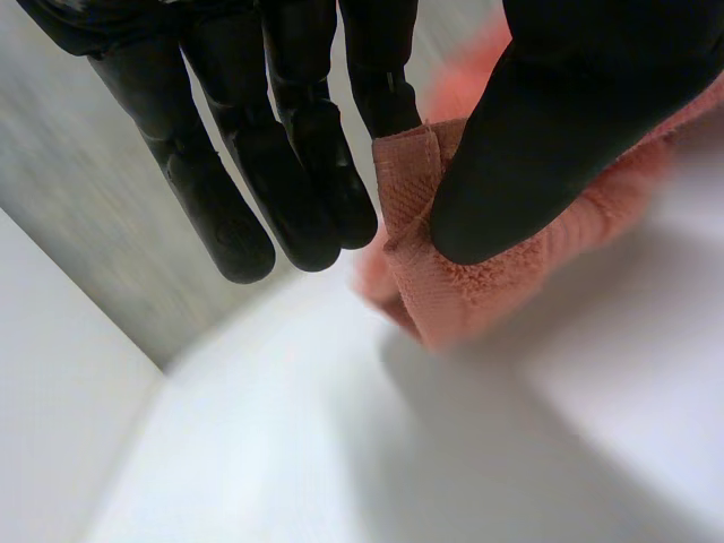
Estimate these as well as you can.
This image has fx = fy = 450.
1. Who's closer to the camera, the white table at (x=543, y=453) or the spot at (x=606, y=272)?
the white table at (x=543, y=453)
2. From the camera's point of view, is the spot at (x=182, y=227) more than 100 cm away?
no
